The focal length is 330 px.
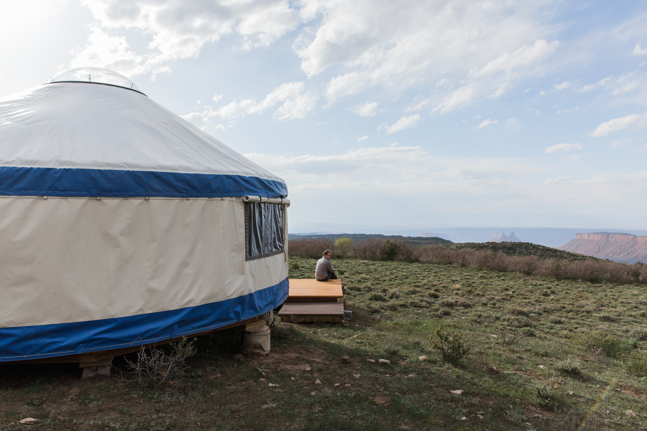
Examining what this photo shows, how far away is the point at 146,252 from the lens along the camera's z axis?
349cm

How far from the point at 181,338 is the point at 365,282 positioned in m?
7.78

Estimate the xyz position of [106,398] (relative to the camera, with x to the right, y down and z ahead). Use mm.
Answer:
(-1997, 1683, 3074)

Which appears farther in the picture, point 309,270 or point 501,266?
point 501,266

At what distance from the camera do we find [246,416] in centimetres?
298

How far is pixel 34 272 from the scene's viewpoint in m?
3.15

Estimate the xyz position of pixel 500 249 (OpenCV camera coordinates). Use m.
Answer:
(13.40, 2.57, 25.31)

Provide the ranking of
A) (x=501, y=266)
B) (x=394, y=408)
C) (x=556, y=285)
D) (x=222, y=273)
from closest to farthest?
(x=394, y=408) < (x=222, y=273) < (x=556, y=285) < (x=501, y=266)

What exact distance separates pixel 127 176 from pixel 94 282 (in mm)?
1094

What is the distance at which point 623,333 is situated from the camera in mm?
6586

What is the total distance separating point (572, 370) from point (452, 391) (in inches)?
77.0

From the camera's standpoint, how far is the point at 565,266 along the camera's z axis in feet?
48.4

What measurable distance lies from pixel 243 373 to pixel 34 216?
8.69ft

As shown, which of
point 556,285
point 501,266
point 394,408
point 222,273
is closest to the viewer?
point 394,408

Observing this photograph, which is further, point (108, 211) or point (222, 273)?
point (222, 273)

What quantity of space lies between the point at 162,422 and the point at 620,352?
256 inches

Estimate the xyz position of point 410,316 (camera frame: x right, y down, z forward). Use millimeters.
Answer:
(1879, 2176, 7176)

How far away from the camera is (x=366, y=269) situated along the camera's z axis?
14.5 meters

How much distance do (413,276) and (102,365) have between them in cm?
1119

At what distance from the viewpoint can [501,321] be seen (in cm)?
705

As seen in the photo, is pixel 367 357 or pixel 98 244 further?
pixel 367 357

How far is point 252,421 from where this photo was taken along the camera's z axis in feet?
9.51

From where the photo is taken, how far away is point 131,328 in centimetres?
343
